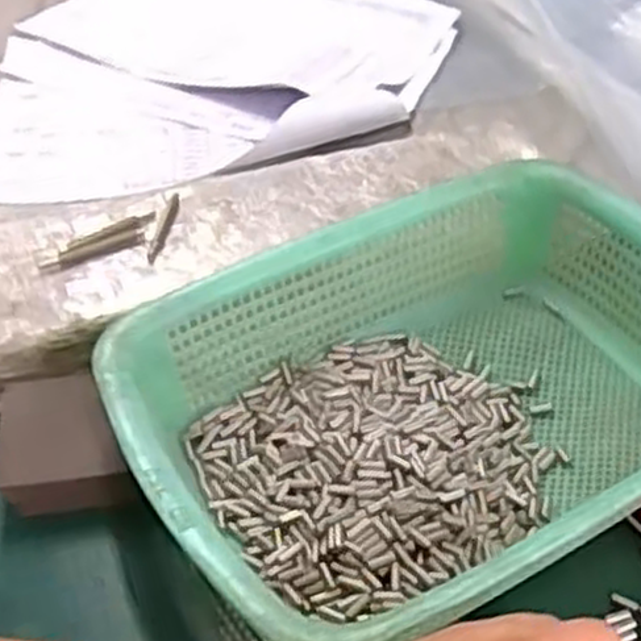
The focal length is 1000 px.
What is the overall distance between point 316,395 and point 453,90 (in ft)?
1.185

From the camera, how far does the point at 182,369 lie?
0.519 m

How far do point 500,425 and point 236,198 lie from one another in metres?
0.219

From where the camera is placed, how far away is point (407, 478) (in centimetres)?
48.0

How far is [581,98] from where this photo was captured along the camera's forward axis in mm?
789

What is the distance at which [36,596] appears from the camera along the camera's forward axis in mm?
481

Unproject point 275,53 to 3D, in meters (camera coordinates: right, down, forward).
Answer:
(-0.033, -0.207, 0.806)

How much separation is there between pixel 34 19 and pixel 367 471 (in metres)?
0.535

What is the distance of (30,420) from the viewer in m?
0.523

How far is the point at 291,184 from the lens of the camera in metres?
0.637

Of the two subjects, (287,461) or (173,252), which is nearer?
(287,461)

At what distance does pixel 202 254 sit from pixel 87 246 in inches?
2.52

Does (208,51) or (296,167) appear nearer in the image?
(296,167)

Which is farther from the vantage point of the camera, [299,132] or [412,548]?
[299,132]

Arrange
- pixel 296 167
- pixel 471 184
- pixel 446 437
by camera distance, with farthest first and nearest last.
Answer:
pixel 296 167 > pixel 471 184 > pixel 446 437

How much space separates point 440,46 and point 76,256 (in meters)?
0.387

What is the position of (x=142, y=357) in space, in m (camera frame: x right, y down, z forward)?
(-0.084, 0.018, 0.493)

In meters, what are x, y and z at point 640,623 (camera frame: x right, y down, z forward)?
(0.150, 0.142, 0.449)

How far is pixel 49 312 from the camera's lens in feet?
1.812

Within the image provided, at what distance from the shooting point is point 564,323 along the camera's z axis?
57.9 centimetres

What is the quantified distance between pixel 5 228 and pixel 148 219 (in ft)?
0.257

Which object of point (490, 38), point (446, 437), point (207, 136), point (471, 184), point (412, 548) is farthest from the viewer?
point (490, 38)

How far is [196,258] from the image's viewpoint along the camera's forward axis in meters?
0.589
